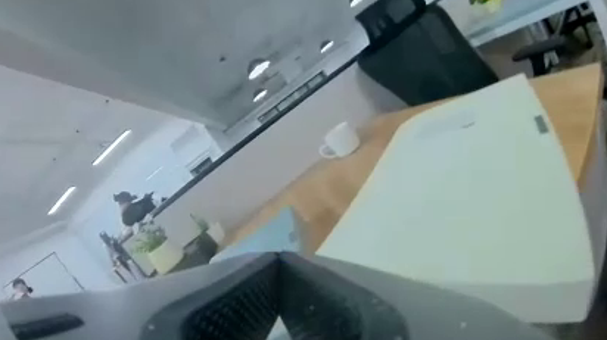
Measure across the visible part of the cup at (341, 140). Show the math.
Physical size ≈ 13.8 cm
Endpoints: (321, 155), (354, 131)
Size in the image = √((354 - 321)² + (155 - 131)²) = 41 px
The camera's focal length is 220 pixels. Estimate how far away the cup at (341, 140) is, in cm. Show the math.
Distance from the camera = focal length · physical size / size in the image = 220 · 13.8 / 41 = 74.0 cm
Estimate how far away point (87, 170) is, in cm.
432.7
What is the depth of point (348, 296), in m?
0.07
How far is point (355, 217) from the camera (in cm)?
25.8
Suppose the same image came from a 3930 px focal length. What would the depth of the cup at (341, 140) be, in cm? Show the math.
Distance from the camera = focal length · physical size / size in the image = 3930 · 13.8 / 41 = 1322.8 cm
